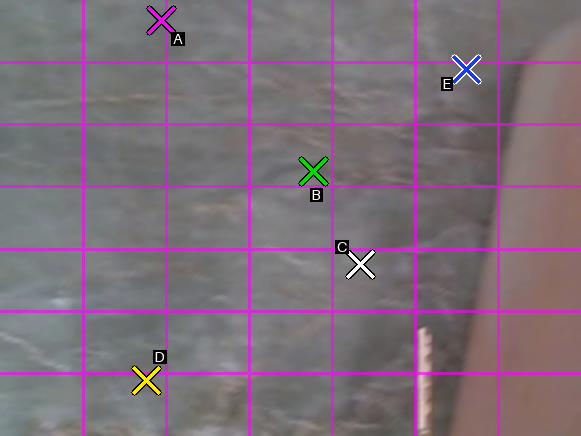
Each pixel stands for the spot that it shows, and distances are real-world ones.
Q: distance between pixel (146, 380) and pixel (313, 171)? The Euclidean distance from pixel (146, 380) to pixel (313, 171) measures 52 millimetres.
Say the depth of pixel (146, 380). From the viewpoint of this photo, pixel (146, 380) is 151 millimetres away.
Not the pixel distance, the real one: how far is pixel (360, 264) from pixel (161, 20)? The Euclidean distance from pixel (360, 264) to pixel (161, 20) measures 61 millimetres.
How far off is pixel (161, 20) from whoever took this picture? Pixel (161, 20) sits 158 millimetres from the camera.
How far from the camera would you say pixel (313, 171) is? Pixel (313, 171) sits 160 millimetres from the camera.
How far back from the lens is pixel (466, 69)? In camera coordinates, pixel (466, 69) has a depth of 168 millimetres.
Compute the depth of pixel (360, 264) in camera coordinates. Seen from the camera, pixel (360, 264) lies at a depth of 160 millimetres.
